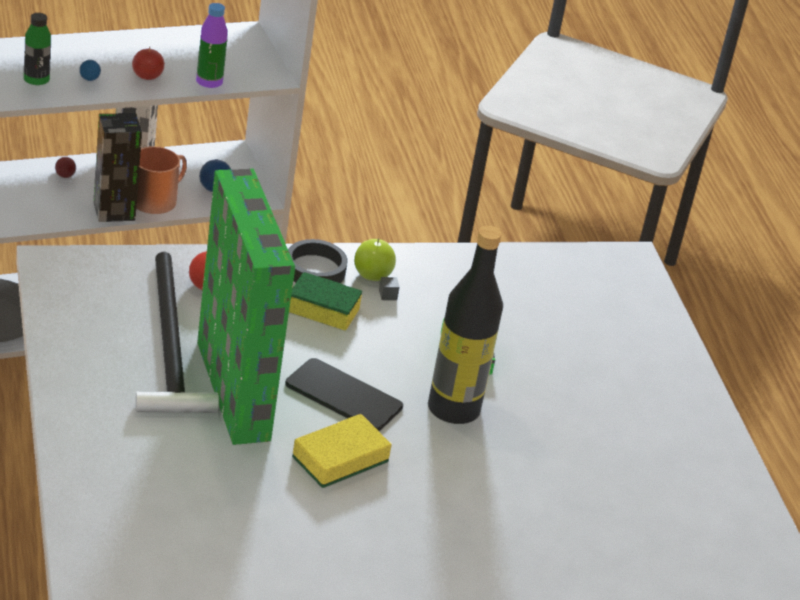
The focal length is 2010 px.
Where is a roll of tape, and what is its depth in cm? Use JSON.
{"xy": [321, 251], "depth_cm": 306.4}
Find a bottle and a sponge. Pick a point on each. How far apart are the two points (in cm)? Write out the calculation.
Bottle: pixel (468, 337), depth ≈ 270.7 cm
Sponge: pixel (325, 301), depth ≈ 292.1 cm
Gap in the image plane ≈ 20.6 cm
Depth gap = 292.1 − 270.7 = 21.4 cm
Total distance = √(gap in the image plane² + depth gap²) = √(20.6² + 21.4²) = 29.7 cm
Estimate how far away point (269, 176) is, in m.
4.074
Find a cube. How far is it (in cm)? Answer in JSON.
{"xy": [389, 288], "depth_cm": 299.1}
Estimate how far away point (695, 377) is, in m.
2.961
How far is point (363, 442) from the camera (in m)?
2.690
